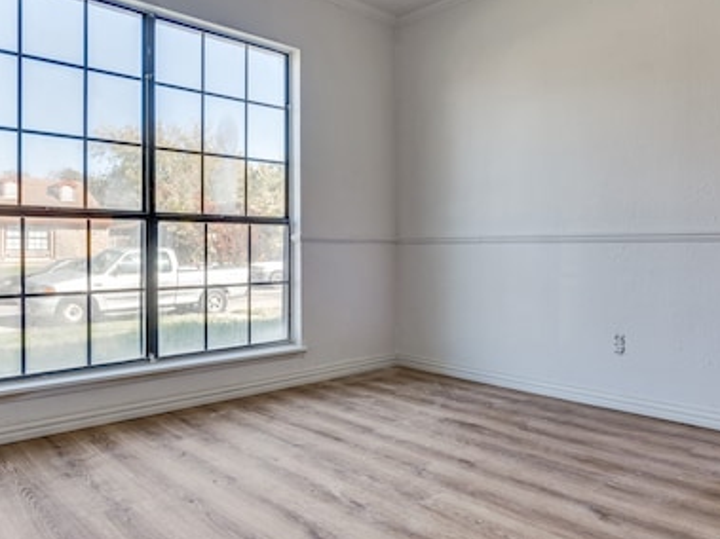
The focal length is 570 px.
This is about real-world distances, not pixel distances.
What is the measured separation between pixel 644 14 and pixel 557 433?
229cm

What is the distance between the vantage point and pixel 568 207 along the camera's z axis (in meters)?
3.52

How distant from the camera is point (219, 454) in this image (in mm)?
2492

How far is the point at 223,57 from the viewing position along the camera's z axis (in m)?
3.41

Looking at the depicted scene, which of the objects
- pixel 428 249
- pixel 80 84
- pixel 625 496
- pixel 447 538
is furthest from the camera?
pixel 428 249

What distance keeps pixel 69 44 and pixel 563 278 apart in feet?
10.0

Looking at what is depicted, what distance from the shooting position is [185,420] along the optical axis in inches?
117

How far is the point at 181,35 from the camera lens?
319 cm

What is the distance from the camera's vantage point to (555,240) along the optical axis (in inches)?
140

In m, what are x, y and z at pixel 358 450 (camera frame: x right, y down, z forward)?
(-0.02, 0.81, 2.60)

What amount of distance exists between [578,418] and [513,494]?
1151 millimetres

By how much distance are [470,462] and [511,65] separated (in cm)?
252

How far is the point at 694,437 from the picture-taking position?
9.46 ft

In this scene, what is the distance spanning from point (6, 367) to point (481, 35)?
11.4 feet

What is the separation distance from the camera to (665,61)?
310cm

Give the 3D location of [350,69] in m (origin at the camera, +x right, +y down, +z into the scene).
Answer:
(-0.08, -1.47, 4.09)

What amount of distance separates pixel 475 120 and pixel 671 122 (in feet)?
3.97

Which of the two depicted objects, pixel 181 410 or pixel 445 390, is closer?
pixel 181 410

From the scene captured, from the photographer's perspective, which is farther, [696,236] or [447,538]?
[696,236]

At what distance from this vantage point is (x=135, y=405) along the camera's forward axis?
2.99 m

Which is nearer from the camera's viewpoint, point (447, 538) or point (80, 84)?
point (447, 538)

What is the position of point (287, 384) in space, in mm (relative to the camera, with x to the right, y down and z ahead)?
(-486, 747, 3735)

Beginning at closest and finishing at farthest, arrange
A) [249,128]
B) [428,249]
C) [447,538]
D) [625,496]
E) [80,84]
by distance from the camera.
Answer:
1. [447,538]
2. [625,496]
3. [80,84]
4. [249,128]
5. [428,249]
